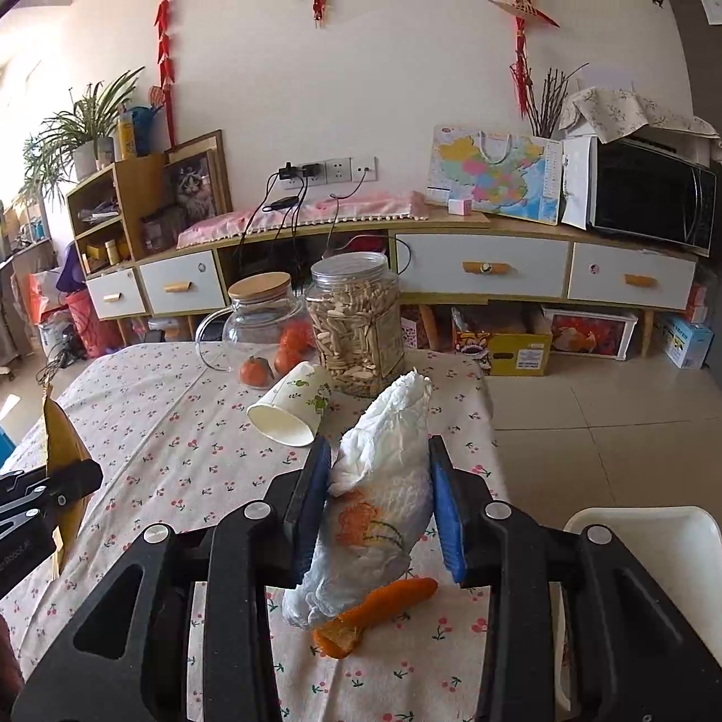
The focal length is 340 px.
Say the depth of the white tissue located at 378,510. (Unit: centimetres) The white tissue located at 378,510 has a depth from the camera of 9.1 cm.
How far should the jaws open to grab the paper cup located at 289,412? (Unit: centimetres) The breadth of the paper cup located at 289,412 is about 9.2 cm.
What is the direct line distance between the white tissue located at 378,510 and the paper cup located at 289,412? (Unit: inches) The vector from the white tissue located at 378,510 to the paper cup located at 289,412 has a length of 9.3 in.
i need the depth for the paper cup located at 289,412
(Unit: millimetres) The paper cup located at 289,412 lies at roughly 311 mm from the camera.
